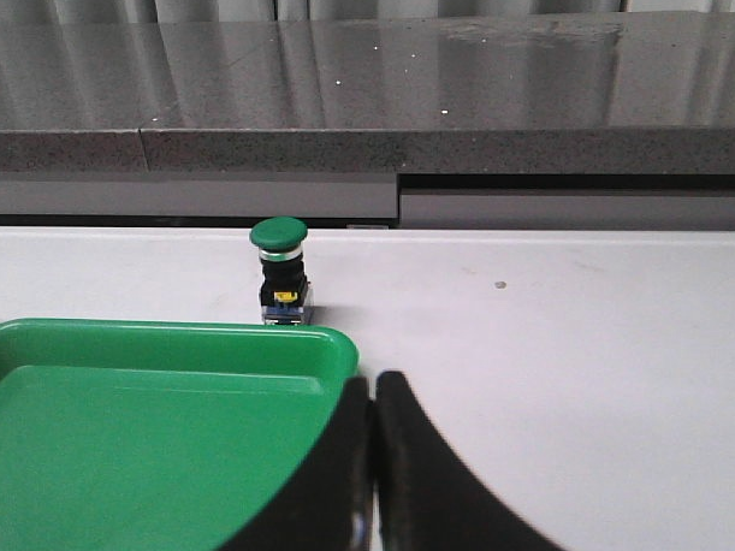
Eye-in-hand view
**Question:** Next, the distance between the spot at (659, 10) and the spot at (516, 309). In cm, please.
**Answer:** 83.5

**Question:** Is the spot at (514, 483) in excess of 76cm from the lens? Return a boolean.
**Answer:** false

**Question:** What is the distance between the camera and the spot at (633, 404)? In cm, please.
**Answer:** 35.3

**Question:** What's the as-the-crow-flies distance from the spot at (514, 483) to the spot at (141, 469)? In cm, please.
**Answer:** 19.8

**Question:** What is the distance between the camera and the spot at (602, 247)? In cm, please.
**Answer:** 50.8

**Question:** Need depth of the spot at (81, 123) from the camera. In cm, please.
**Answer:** 54.6

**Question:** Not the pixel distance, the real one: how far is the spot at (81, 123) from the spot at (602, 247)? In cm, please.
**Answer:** 48.0

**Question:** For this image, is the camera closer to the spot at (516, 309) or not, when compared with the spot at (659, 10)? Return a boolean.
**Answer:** true

